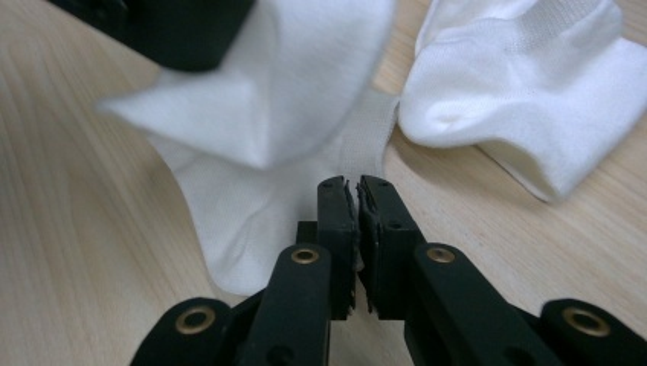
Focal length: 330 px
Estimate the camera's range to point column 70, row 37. 17.2 centimetres
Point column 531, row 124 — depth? 11.9 centimetres
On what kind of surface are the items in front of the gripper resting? The items are resting on a light surface with a wood-grain pattern.
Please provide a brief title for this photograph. Robotic gripper above white socks
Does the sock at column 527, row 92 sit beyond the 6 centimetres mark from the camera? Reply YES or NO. YES
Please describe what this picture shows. The picture shows a black gripper with its jaws close together near white socks on a light wood-grain surface, with another black object partly visible at the upper left.
